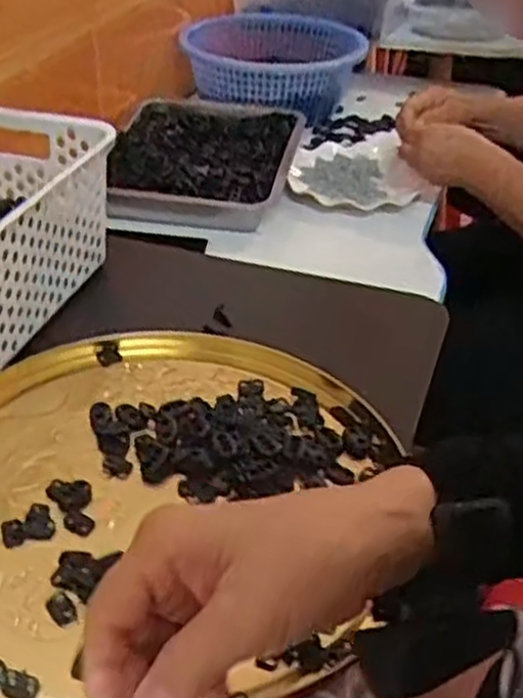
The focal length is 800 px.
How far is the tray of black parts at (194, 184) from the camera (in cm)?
106.1
